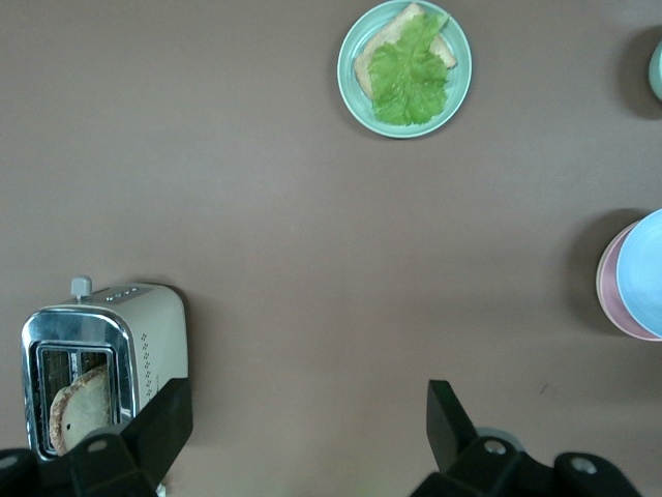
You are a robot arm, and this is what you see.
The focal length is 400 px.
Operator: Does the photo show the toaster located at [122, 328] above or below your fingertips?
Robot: The toaster located at [122, 328] appears above the fingertips in the photo.
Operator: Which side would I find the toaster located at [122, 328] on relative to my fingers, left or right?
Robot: Hmm, left.
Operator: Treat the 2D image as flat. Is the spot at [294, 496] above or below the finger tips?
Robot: In the 2D image, the spot at [294, 496] is below the finger tips.
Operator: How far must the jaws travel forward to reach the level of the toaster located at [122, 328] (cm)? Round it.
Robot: The toaster located at [122, 328] is 33 cm ahead.
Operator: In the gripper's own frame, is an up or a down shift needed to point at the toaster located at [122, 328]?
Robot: Move down.
